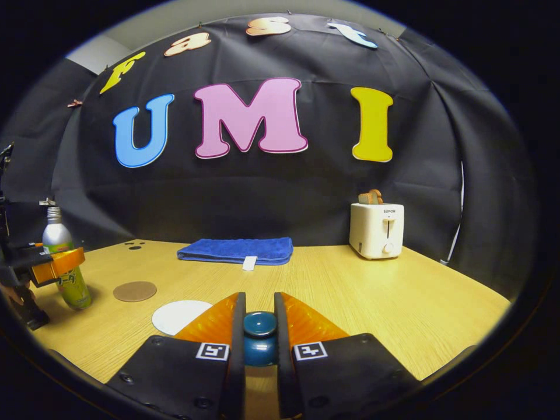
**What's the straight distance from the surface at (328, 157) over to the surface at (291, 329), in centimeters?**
60.5

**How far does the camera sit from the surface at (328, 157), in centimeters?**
59.7

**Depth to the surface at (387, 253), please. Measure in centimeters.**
44.8

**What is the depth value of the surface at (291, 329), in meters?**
0.079

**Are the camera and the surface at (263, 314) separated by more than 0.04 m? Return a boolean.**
true

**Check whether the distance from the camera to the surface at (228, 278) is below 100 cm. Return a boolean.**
true

